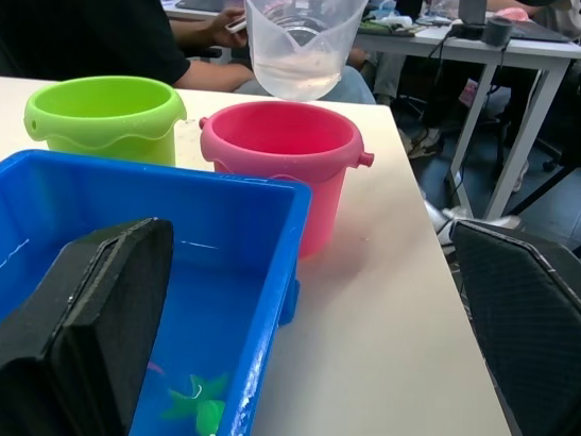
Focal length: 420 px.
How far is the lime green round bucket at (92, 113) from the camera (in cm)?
29.5
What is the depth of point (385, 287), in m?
0.299
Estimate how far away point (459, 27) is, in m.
1.034
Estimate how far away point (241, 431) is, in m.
0.123
